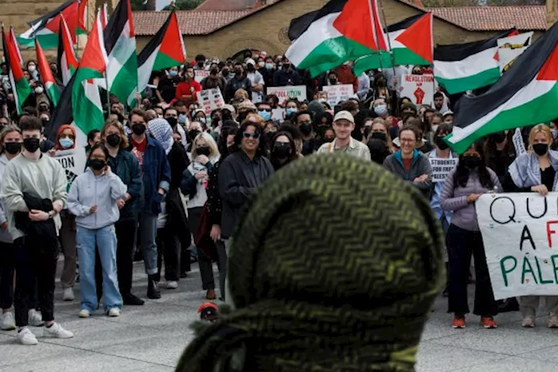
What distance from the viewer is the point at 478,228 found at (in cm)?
1153

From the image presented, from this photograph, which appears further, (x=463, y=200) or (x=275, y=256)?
(x=463, y=200)

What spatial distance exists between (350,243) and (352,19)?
54.1ft

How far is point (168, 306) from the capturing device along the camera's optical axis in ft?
42.5

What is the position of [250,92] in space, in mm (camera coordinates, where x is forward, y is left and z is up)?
(30491, 672, 2193)

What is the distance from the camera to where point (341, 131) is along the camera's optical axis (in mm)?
12085

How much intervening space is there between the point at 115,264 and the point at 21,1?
1780cm

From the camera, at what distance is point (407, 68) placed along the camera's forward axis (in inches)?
1157

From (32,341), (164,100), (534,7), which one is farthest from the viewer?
(534,7)

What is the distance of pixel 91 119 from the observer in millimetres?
14270

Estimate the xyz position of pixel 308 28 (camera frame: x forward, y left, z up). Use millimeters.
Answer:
(18363, -420, 2239)

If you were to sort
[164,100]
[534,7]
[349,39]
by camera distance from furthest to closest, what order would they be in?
[534,7] → [164,100] → [349,39]

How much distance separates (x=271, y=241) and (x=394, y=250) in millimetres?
197

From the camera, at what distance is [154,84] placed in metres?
29.6

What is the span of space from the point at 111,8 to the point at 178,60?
17.3 m

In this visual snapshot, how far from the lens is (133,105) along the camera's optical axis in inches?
820

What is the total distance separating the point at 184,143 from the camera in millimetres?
16063

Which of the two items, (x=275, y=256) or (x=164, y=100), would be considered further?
(x=164, y=100)

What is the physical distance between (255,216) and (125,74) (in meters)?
14.1

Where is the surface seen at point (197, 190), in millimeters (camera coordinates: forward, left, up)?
(13376, 846, -50)

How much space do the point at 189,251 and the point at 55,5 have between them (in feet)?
50.6

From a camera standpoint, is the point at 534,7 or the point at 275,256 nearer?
the point at 275,256

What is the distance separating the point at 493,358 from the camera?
32.9 ft
